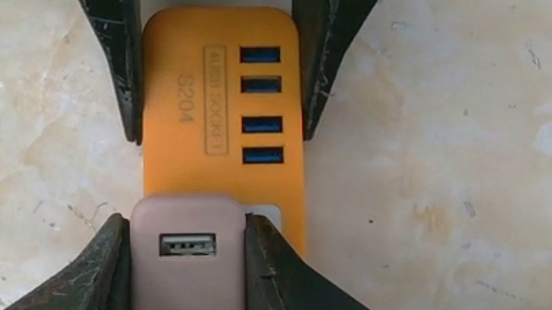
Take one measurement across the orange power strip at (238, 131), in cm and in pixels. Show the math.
Physical span ≈ 4.7 cm
Opposite edges: (144, 131), (301, 131)
Apparent span = 301 - 144 = 157 px
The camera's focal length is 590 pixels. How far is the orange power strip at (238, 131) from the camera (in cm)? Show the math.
Depth = focal length * physical span / apparent span = 590 * 4.7 / 157 = 17.7 cm
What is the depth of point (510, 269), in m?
0.212
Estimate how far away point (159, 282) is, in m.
0.127
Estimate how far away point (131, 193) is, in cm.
20.8
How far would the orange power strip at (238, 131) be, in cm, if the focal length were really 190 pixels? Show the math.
Depth = focal length * physical span / apparent span = 190 * 4.7 / 157 = 5.7 cm
